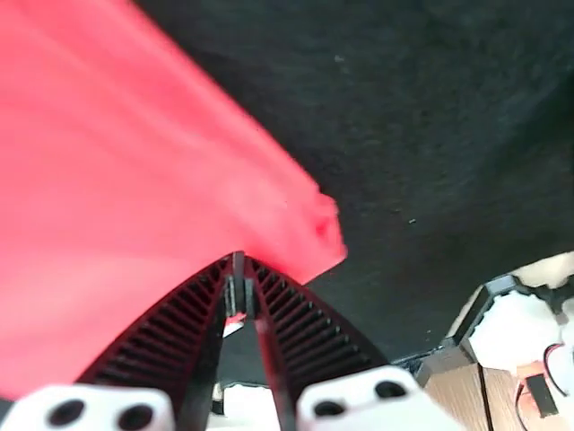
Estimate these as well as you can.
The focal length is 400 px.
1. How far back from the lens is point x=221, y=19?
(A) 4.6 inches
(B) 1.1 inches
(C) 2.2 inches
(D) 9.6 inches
(A) 4.6 inches
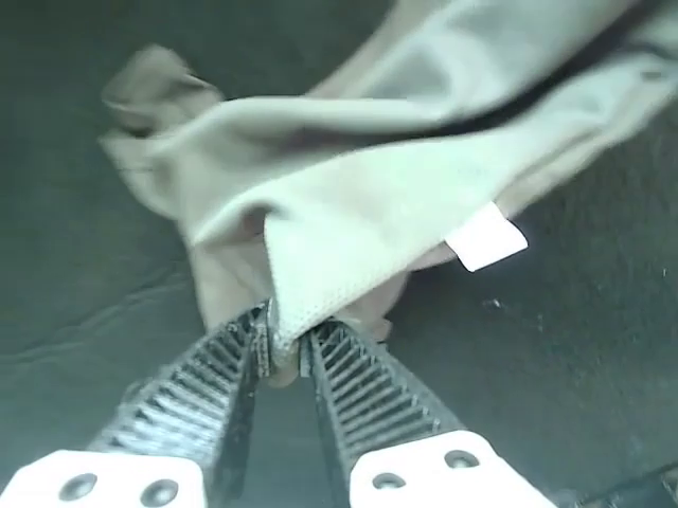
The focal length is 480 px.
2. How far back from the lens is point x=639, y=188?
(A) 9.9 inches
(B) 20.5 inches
(A) 9.9 inches
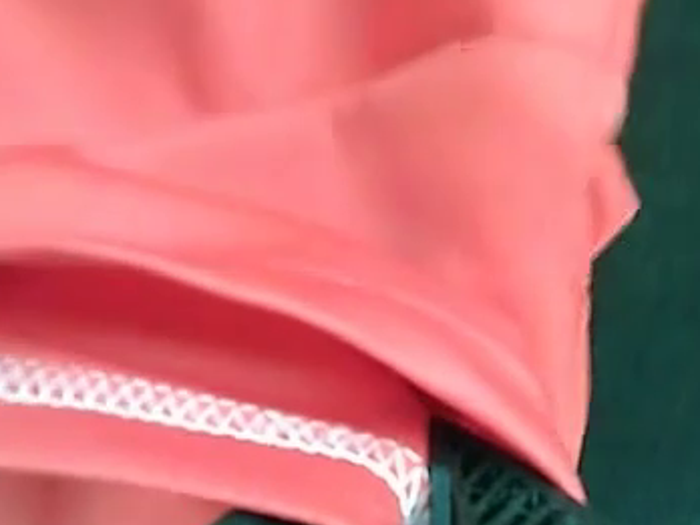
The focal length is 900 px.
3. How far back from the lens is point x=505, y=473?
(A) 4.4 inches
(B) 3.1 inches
(A) 4.4 inches
